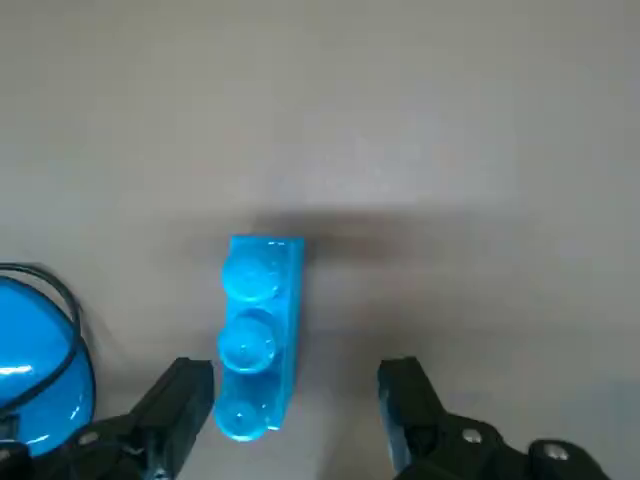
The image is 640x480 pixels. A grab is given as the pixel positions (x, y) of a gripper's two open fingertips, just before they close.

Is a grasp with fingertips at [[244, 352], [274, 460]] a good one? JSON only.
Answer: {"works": false, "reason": "finger_hits_object"}

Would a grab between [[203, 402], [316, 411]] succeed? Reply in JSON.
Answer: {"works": true}

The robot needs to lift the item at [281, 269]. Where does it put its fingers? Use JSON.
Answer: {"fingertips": [[214, 318], [314, 328]]}

